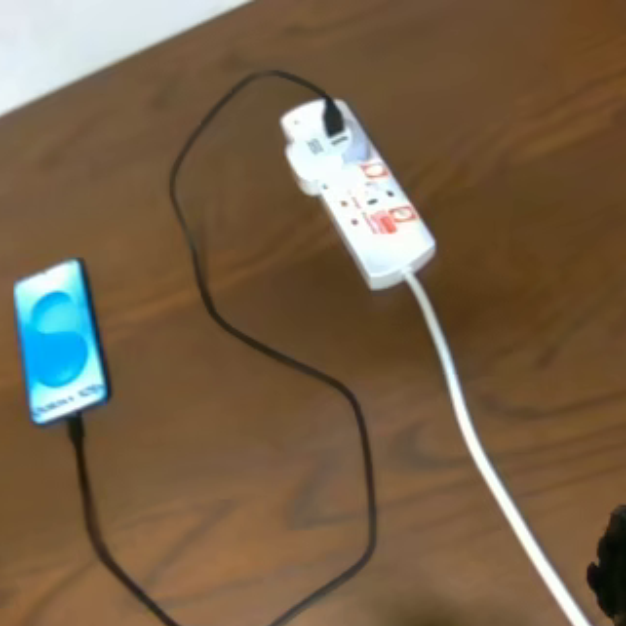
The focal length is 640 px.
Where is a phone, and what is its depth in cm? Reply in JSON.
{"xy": [61, 350], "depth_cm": 58.5}
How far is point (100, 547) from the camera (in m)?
0.511
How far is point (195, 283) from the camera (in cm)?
58.6
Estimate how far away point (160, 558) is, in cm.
49.5
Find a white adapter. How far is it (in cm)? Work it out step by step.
Location: (344, 174)
Edges: (326, 209), (388, 168)
Apparent size = √((388 − 326)² + (209 − 168)²) = 74 px
True size ≈ 6.7 cm
Depth = focal length × true size / apparent size = 640 × 6.7 / 74 = 57.9 cm
